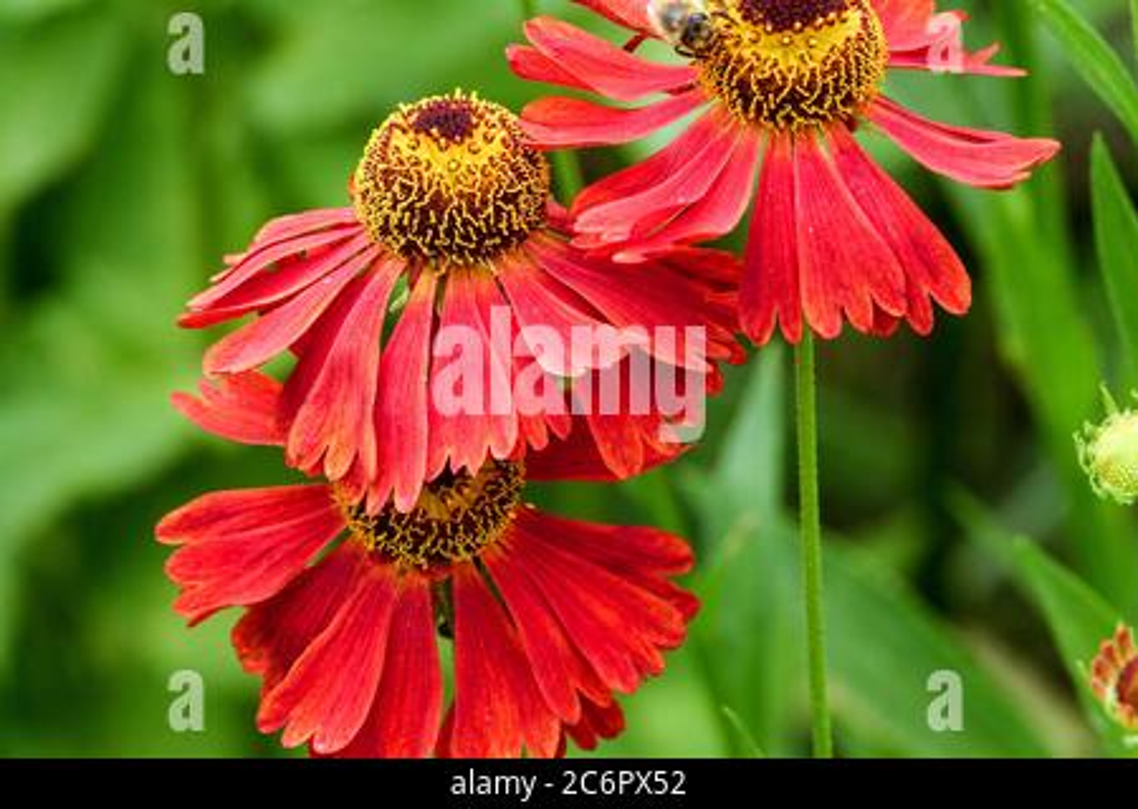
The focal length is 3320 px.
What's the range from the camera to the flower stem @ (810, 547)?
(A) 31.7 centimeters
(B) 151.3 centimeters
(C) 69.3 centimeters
A
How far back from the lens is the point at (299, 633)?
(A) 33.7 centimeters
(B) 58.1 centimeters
A
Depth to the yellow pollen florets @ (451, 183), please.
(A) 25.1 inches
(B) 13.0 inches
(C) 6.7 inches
B
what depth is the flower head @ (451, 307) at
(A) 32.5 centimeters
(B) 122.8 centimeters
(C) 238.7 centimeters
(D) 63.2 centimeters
A
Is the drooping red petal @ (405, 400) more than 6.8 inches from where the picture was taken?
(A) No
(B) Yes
B
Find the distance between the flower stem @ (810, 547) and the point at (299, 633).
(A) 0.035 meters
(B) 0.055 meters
B
